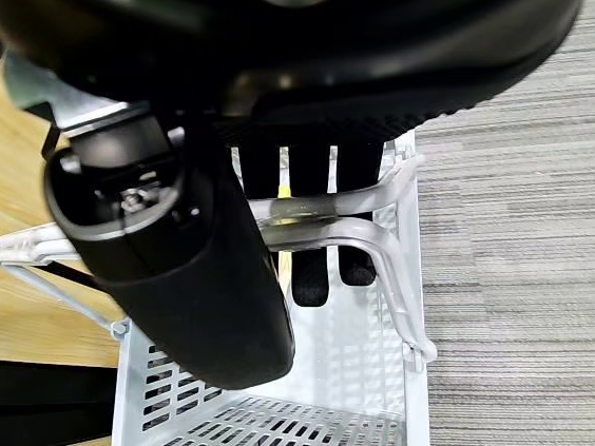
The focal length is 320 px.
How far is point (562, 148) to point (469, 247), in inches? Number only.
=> 11.3
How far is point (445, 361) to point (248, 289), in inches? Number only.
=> 22.9
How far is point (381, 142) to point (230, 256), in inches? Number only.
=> 2.7
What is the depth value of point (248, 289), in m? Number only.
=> 0.067
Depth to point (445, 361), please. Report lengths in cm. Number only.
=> 53.8
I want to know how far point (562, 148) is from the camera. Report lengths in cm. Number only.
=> 66.7
